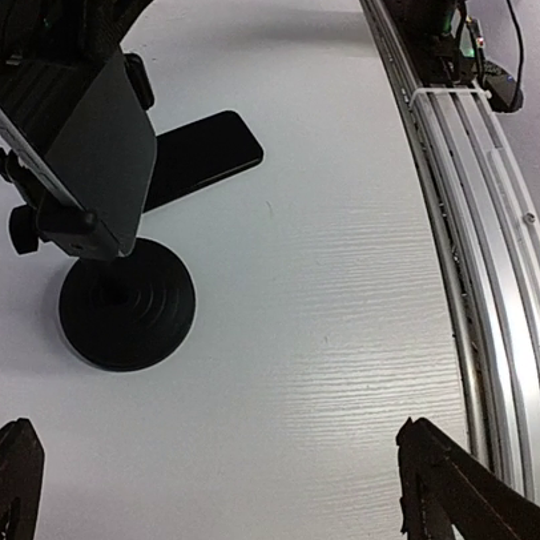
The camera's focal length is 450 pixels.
Distance of the phone at [213, 148] from the lens (cm)? Roughly is fine. Leave out the unit. 43
